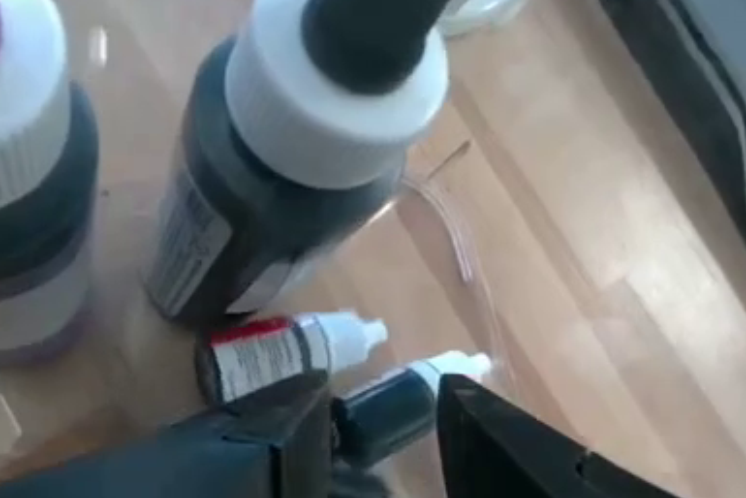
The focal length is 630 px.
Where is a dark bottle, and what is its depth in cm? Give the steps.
Position in the image: (402, 405)
Endpoints: (395, 370), (426, 433)
Size in the image = √((426 - 395)² + (433 - 370)²) = 70 px
Real size ≈ 1.8 cm
Distance = focal length × real size / size in the image = 630 × 1.8 / 70 = 16.2 cm
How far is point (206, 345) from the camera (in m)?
0.155
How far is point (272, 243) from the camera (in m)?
0.099
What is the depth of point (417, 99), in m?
0.082
